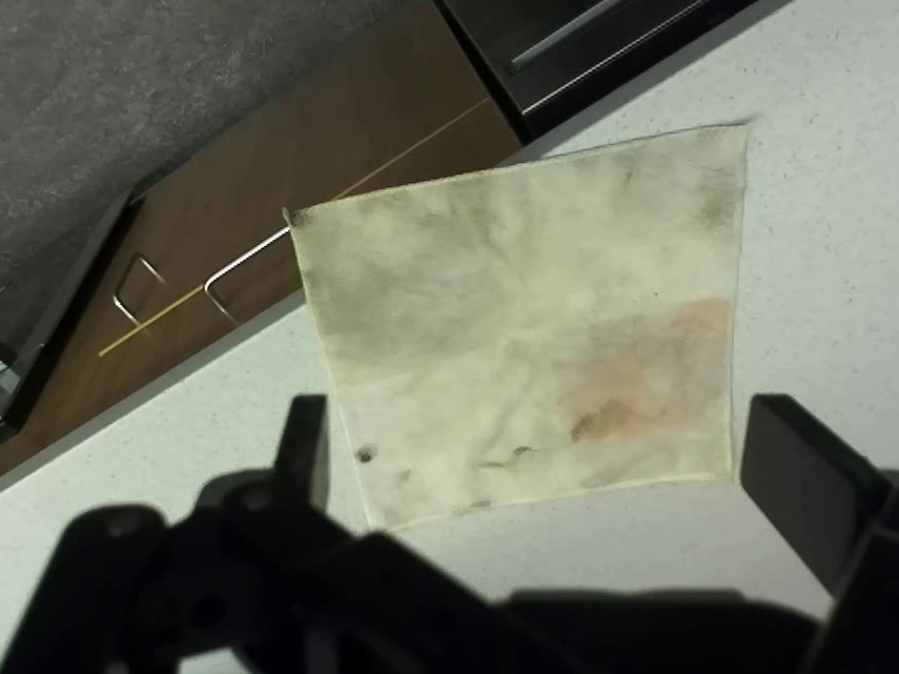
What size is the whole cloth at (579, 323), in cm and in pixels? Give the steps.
Physical size ≈ 29.0 cm
Edges: (326, 366), (734, 298)
Apparent size = √((734 - 326)² + (366 - 298)²) = 414 px
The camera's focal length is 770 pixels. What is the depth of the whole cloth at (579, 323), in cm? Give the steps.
Depth = focal length · physical size / apparent size = 770 · 29.0 / 414 = 53.9 cm
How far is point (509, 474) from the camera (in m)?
0.621
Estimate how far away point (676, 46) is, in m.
0.503
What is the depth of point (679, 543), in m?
0.680
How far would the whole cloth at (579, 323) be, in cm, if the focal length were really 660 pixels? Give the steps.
Depth = focal length · physical size / apparent size = 660 · 29.0 / 414 = 46.2 cm
